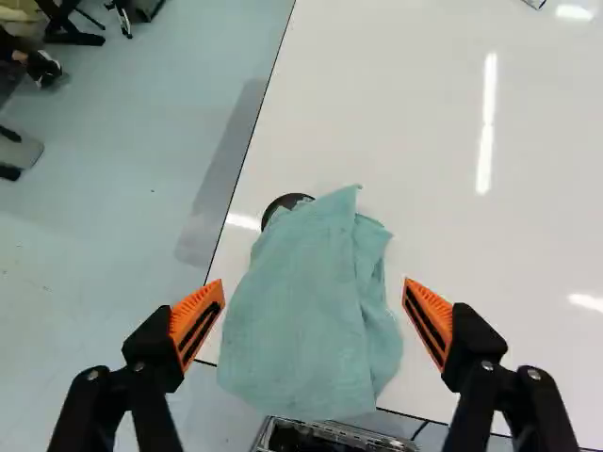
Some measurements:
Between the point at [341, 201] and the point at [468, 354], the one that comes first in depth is the point at [468, 354].
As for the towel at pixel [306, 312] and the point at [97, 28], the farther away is the point at [97, 28].
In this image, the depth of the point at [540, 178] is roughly 0.30 m.
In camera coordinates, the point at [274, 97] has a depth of 0.36 m.
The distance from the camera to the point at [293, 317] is 0.23 m.
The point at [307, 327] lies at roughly 0.23 m from the camera.
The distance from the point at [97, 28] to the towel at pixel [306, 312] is 2.71 m.
